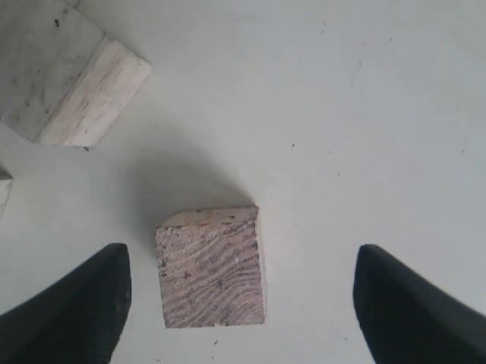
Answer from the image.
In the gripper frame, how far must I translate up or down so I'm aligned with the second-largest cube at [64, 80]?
up by 5.1cm

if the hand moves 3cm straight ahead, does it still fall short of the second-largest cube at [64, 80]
yes

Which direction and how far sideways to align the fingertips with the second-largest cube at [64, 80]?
left by 8.0cm

